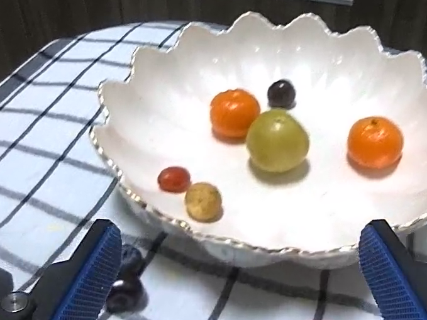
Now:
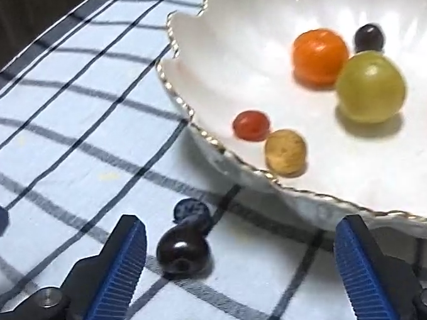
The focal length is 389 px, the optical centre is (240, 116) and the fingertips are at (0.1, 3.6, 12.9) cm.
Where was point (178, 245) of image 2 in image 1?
[117, 283]
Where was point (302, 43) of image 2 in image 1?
[217, 103]
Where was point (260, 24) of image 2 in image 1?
[182, 85]
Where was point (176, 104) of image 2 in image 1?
[107, 165]
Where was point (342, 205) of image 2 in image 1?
[239, 246]
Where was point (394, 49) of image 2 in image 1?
[304, 101]
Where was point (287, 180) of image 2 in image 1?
[204, 225]
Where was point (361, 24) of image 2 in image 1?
[274, 80]
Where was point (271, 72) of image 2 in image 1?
[194, 129]
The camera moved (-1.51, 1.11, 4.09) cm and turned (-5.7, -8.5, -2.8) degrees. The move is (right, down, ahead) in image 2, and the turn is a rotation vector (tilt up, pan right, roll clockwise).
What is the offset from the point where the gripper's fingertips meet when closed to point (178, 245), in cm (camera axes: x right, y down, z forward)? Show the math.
Same point in image 1: (117, 283)
Lens distortion: too large to triangulate
Depth ≈ 18.5 cm
Right of the camera ≈ -3.1 cm
Down from the camera ≈ 6.4 cm
Offset = (right, down, depth) - fingertips = (-3.1, 6.4, 18.5) - (0.1, 3.6, 12.9) = (-3.2, 2.8, 5.6) cm
Between the fingers? no
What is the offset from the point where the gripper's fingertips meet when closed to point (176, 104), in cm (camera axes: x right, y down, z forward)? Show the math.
Same point in image 1: (107, 165)
Lens distortion: too large to triangulate
Depth ≈ 20.8 cm
Right of the camera = (x - centre x) * depth / focal length = (176 - 240) * 20.8 / 389 = -3.4 cm
Down from the camera = (y - centre y) * depth / focal length = (104 - 116) * 20.8 / 389 = -0.6 cm
Offset = (right, down, depth) - fingertips = (-3.4, -0.6, 20.8) - (0.1, 3.6, 12.9) = (-3.5, -4.2, 7.9) cm
Between the fingers? no
